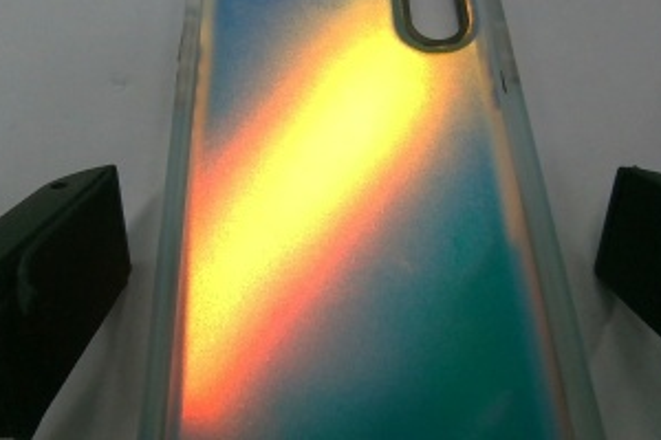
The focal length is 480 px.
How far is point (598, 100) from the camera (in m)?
0.112
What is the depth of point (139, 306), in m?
0.093
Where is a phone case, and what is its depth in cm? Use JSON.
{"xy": [351, 210], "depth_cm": 10.1}
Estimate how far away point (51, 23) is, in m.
0.122
